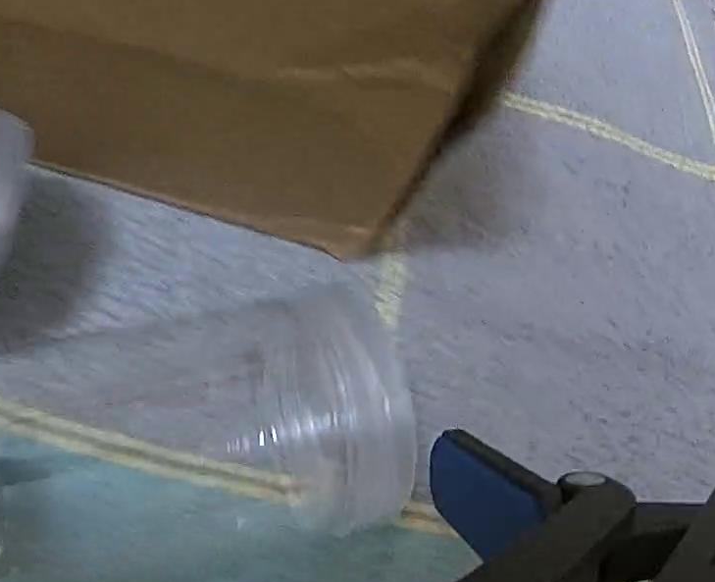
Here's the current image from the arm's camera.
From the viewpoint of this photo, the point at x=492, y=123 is 25 centimetres away.
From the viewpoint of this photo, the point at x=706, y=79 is 31 centimetres away.
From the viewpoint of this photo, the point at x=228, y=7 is 13 centimetres away.
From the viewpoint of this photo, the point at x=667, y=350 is 23 centimetres away.
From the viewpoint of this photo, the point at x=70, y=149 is 18 centimetres away.
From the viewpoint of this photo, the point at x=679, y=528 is 9 centimetres away.
